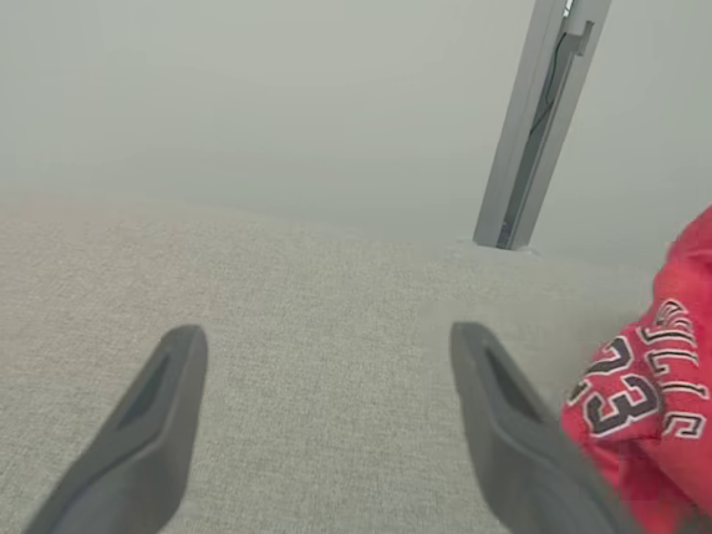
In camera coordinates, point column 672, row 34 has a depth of 24 in.
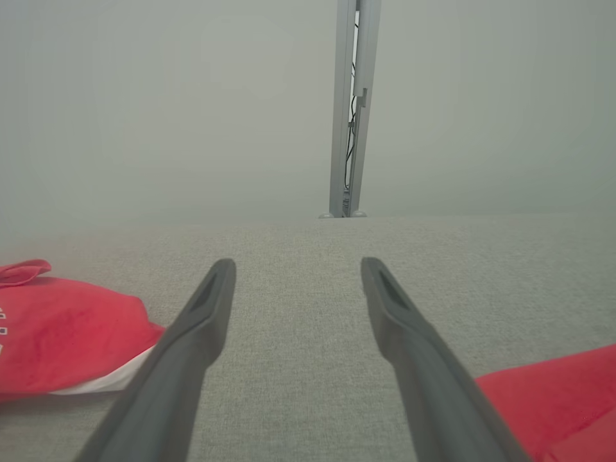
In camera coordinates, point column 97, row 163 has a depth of 24 in.
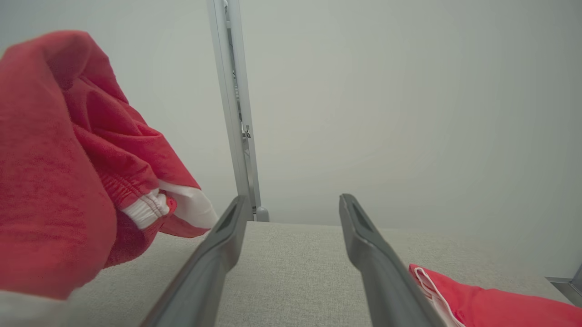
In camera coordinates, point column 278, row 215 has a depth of 28 in.
